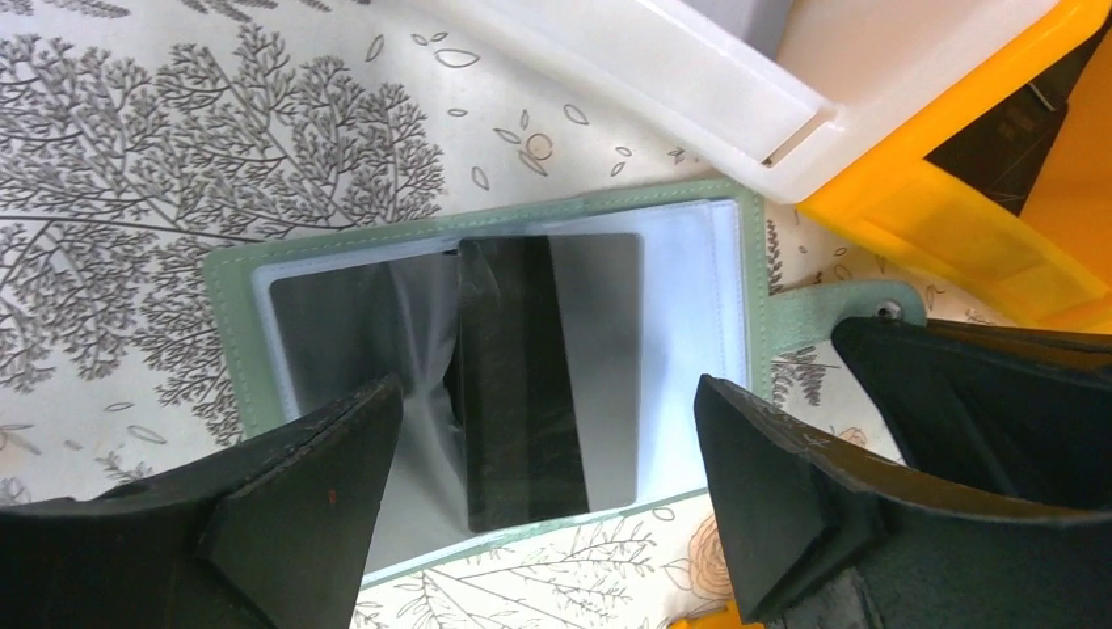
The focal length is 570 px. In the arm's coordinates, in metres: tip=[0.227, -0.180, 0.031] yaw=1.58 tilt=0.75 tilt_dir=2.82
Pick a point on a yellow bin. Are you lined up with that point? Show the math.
Yellow bin: at (1028, 261)
Where the gripper would land if it went straight down: (534, 374)
Gap right in the picture ~ 0.140 m
Gap up in the picture ~ 0.034 m
Picture right, in the arm's axes = (cos(yaw), sin(yaw)) = (cos(1.58), sin(1.58)) = (-0.009, 1.000)
Picture up, in the arm's axes = (-sin(yaw), cos(yaw)) = (-1.000, -0.009)
Move = gap right * picture right + gap up * picture up = 0.140 * (-0.009, 1.000) + 0.034 * (-1.000, -0.009) = (-0.035, 0.140) m
New position = tip + move = (0.227, -0.180) + (-0.035, 0.140) = (0.192, -0.040) m
Length of the move = sqrt((-0.035)**2 + 0.140**2) = 0.144 m
Lined up (within 0.02 m)? 0.144 >= 0.02, so no
